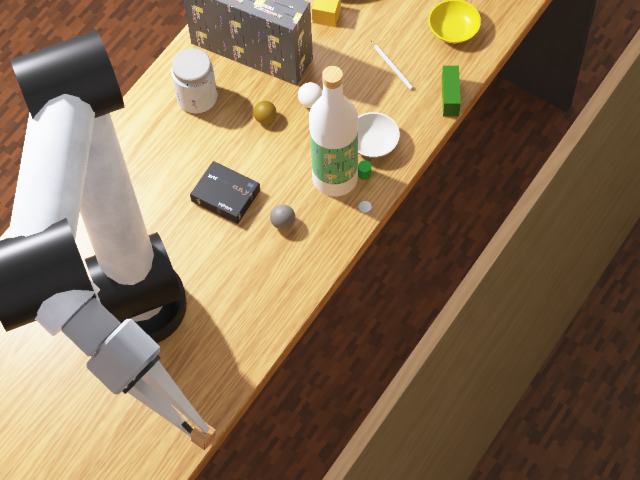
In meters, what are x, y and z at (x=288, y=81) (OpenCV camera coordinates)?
(-0.054, -0.274, 2.474)

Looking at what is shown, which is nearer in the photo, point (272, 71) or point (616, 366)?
point (272, 71)

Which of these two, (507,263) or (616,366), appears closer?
(507,263)

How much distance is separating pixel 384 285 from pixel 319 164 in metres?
0.755

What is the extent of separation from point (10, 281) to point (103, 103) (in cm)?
27.6

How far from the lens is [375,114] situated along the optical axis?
2.412 m

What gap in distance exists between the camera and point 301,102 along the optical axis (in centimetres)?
243.2

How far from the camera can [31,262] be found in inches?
68.42

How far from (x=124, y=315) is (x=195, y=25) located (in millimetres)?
573

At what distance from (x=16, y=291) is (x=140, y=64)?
63.66 inches

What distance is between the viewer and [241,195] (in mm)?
2346

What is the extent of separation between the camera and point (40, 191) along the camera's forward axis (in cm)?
178.5

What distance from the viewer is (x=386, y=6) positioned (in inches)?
100.35

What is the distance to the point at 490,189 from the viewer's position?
10.195 ft

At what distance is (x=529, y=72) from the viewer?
3.161 metres

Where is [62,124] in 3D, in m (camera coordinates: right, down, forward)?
(-0.327, -0.147, 1.818)

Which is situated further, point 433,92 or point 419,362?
point 433,92
